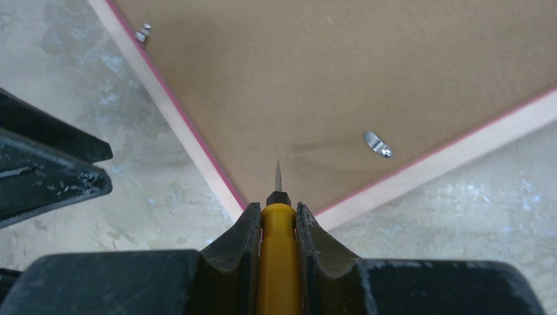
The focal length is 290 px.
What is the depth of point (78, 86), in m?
0.27
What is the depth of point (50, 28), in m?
0.27
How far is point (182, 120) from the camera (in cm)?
22.2
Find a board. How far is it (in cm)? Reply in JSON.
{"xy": [275, 77], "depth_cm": 19.7}
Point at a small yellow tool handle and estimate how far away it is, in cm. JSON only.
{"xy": [279, 295], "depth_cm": 9.1}
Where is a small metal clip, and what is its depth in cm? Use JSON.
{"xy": [376, 144], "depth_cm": 18.5}
